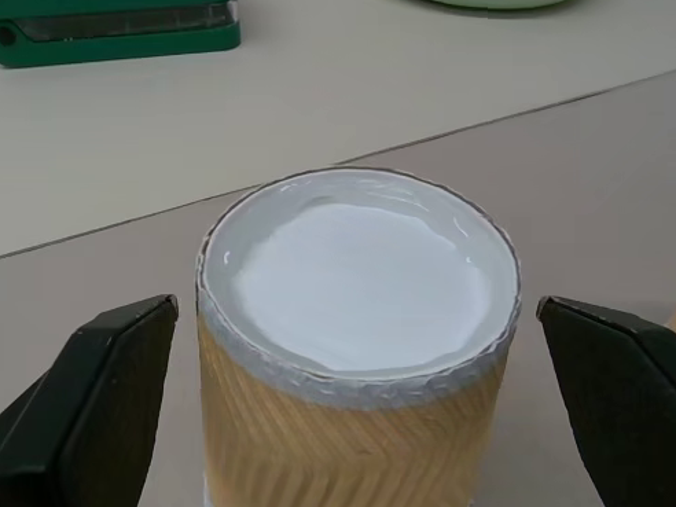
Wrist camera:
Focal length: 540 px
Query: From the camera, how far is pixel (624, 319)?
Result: Estimated at 8.1 centimetres.
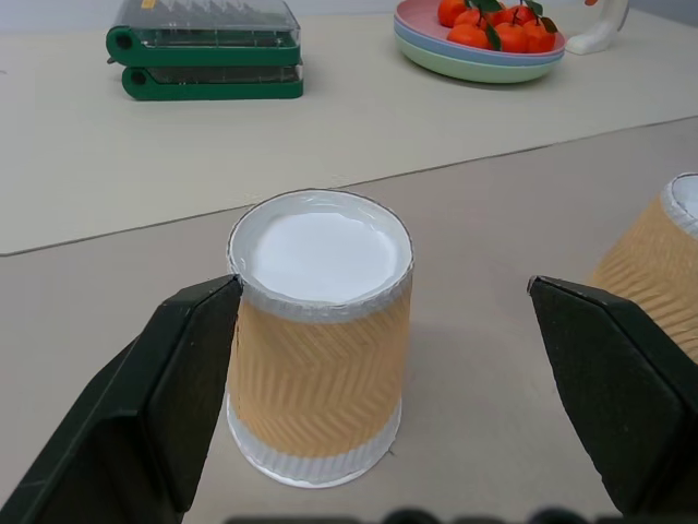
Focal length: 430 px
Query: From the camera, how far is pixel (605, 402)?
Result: Estimated at 7.3 centimetres.
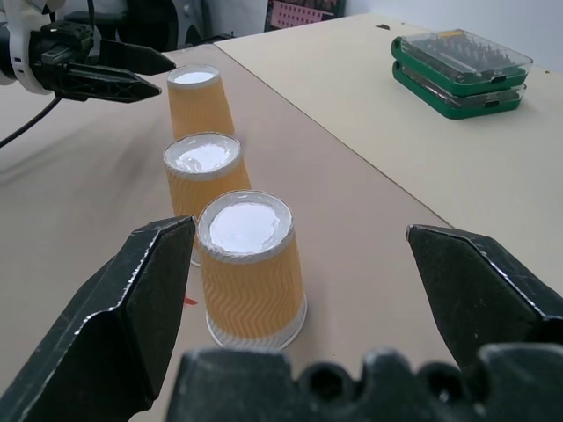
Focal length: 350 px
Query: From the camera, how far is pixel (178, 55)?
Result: Estimated at 66.7 centimetres.
